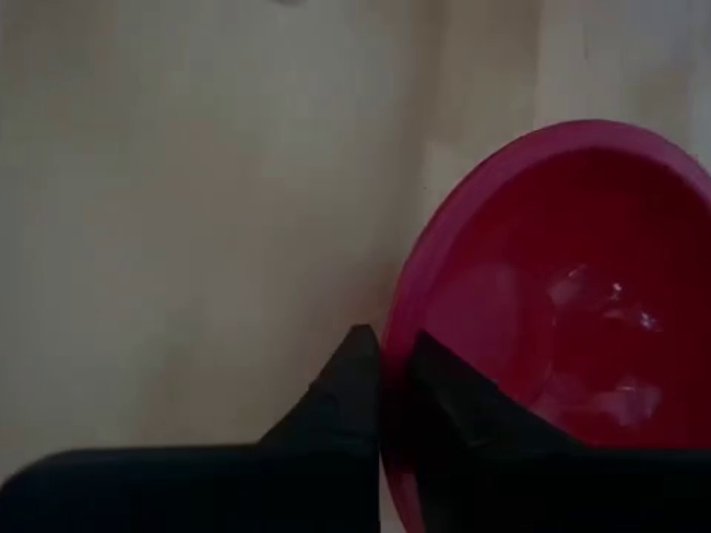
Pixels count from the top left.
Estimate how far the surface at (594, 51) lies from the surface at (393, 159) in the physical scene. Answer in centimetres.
13.6 centimetres
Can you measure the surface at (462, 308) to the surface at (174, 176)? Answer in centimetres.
9.6 centimetres
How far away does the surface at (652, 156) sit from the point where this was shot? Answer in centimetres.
11.5 centimetres
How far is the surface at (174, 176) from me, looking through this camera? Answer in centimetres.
14.9 centimetres
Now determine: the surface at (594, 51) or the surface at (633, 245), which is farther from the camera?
the surface at (594, 51)
